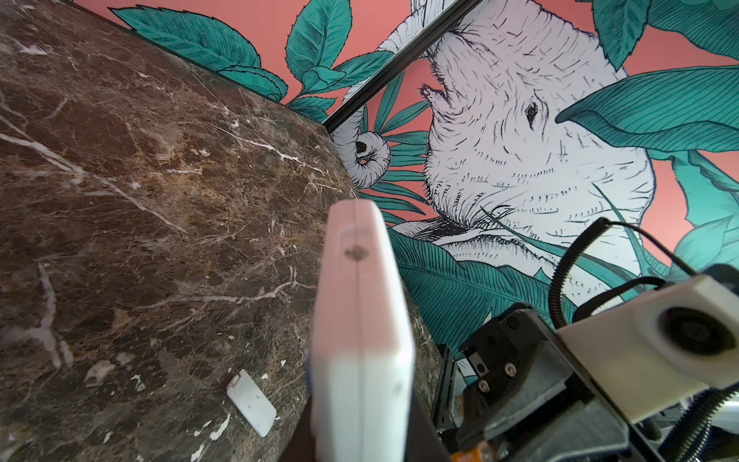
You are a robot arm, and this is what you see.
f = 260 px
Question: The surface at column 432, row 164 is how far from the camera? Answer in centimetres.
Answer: 74.1 cm.

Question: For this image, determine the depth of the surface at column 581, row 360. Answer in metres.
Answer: 0.157 m.

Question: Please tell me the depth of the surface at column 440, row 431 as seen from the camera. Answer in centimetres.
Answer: 6.3 cm.

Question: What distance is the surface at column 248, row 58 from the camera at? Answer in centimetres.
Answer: 51.9 cm.

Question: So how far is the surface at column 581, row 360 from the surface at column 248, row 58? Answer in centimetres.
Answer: 63.9 cm.

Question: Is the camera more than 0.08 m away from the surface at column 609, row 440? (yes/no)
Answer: Yes.

